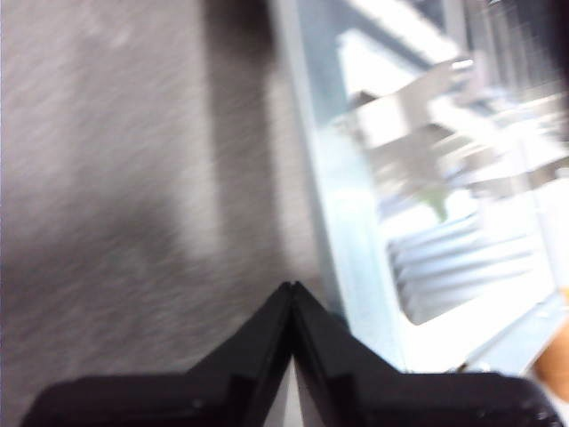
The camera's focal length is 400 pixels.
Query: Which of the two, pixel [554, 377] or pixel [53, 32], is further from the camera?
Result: Pixel [554, 377]
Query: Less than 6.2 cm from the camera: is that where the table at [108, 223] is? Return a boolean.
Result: False
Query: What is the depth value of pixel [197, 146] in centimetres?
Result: 14.9 cm
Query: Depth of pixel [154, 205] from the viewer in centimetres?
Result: 13.2 cm
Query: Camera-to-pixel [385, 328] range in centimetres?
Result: 12.4 cm
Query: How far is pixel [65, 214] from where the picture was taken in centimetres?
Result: 11.2 cm
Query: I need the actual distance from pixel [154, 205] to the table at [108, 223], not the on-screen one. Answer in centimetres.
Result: 1.6 cm
